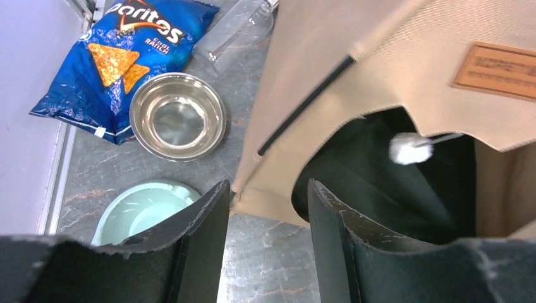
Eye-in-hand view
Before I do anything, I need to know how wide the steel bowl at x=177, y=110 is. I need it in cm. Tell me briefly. That'd be about 13.3 centimeters.
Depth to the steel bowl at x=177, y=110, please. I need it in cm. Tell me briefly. Depth: 43.7 centimeters.
